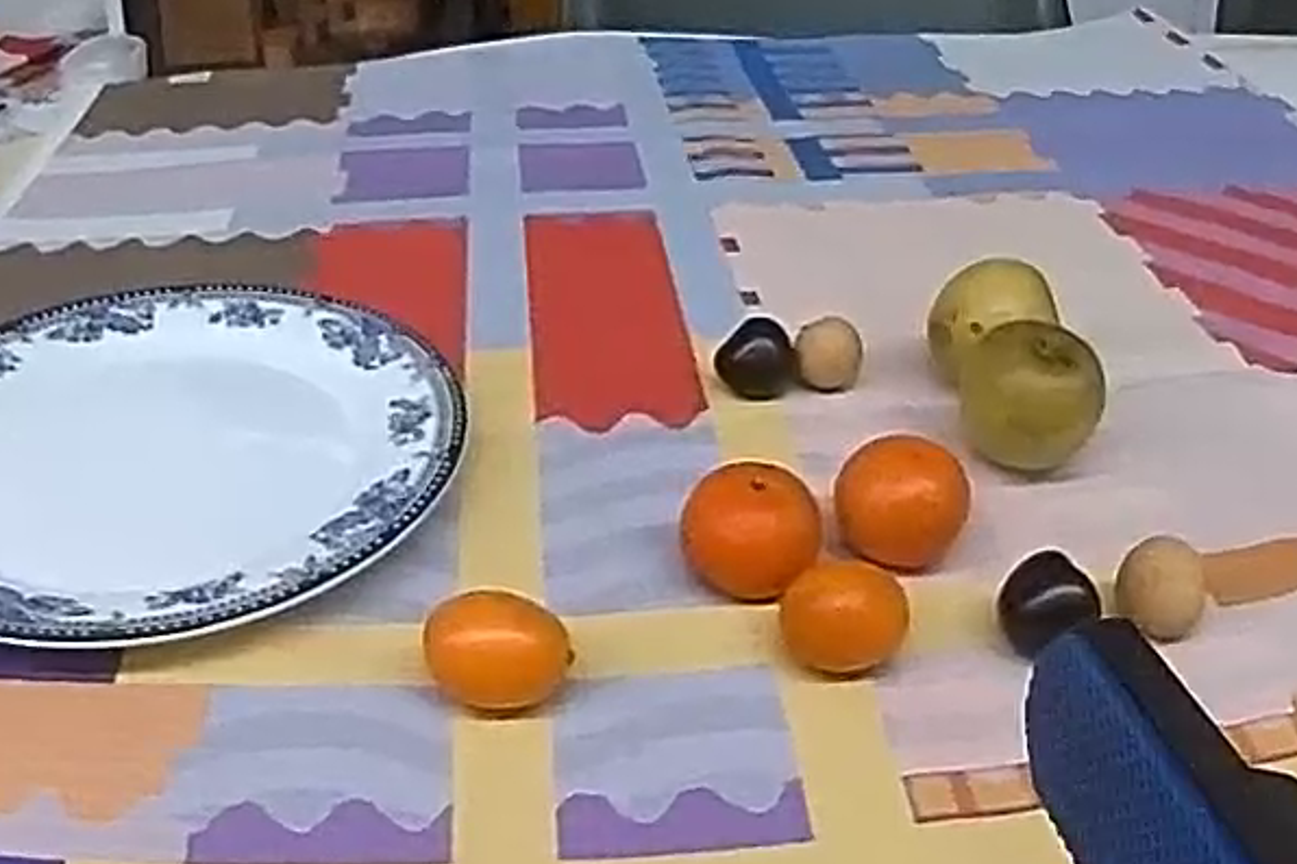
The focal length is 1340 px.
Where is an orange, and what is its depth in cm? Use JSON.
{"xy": [751, 521], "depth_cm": 36.1}
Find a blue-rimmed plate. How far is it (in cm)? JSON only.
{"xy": [146, 462], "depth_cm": 44.7}
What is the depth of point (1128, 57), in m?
0.805
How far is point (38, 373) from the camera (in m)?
0.495
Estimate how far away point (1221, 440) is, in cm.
41.8
